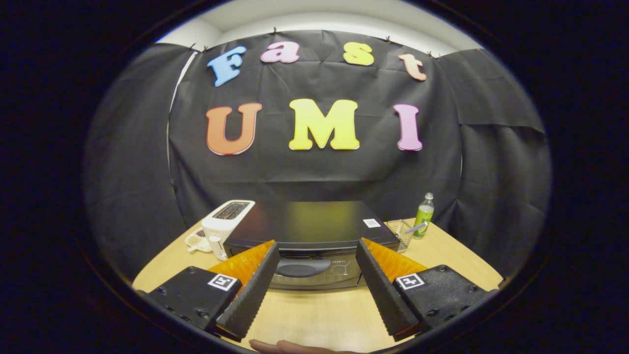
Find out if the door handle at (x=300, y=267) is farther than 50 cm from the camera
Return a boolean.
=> False
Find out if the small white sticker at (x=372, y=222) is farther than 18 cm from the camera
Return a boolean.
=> True
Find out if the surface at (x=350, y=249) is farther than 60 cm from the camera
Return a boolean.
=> False
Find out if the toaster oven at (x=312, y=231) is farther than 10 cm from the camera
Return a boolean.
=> True
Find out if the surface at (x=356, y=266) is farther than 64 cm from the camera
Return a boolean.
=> False
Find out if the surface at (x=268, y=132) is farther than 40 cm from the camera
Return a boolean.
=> True
